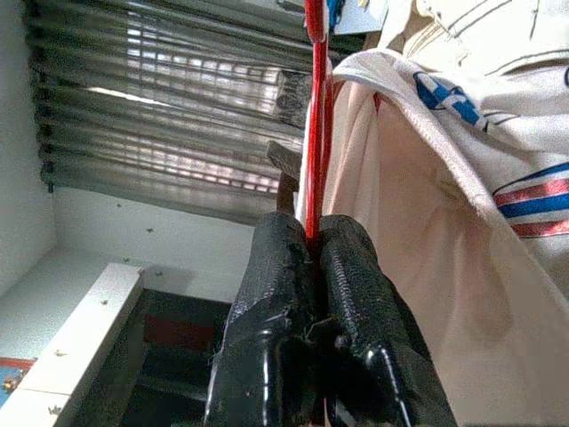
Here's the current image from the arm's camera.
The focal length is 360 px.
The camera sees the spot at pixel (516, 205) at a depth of 7.1 in.
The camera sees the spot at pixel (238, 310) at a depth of 2.6 in.
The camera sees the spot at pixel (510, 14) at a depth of 6.6 in.
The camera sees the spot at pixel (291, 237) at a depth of 3.0 in.
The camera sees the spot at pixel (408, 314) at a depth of 2.5 in.
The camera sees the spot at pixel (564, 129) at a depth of 6.5 in.
